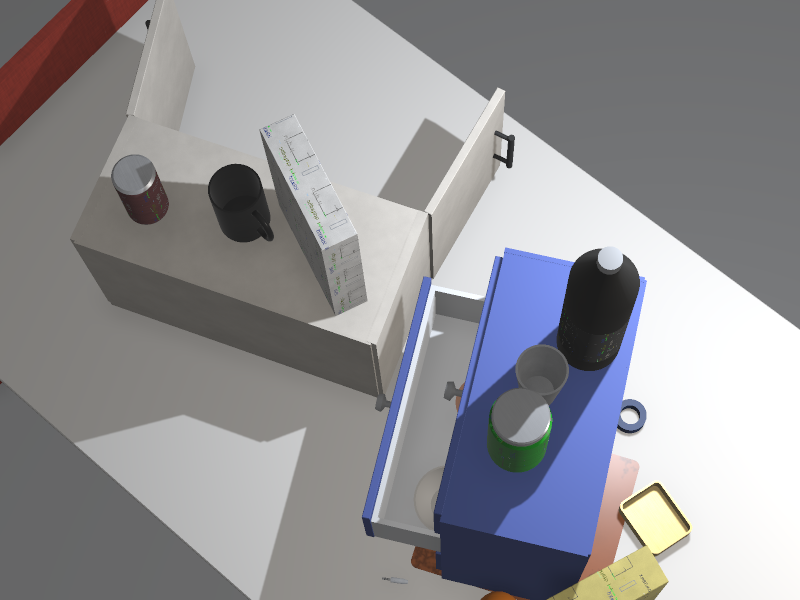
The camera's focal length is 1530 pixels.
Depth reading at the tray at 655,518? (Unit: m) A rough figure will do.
2.5

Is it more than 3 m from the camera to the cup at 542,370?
Nope

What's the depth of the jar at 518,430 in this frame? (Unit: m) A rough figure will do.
1.9

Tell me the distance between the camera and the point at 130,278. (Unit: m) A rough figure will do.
2.4

